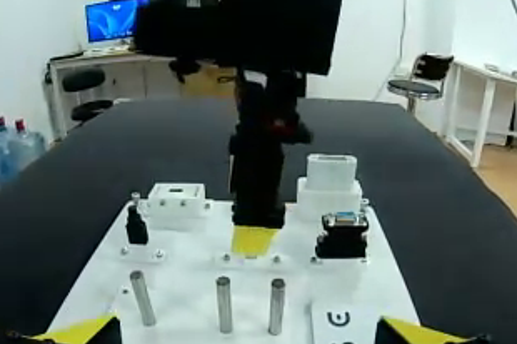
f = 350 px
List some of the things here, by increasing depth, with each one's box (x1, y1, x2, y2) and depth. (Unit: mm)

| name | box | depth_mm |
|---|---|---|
| metal peg | [269, 279, 285, 336] | 186 |
| metal peg | [130, 271, 157, 327] | 190 |
| black connector | [127, 204, 148, 245] | 264 |
| white plastic block | [143, 184, 207, 227] | 329 |
| black chair | [387, 53, 454, 114] | 1932 |
| black chair | [62, 68, 113, 124] | 2003 |

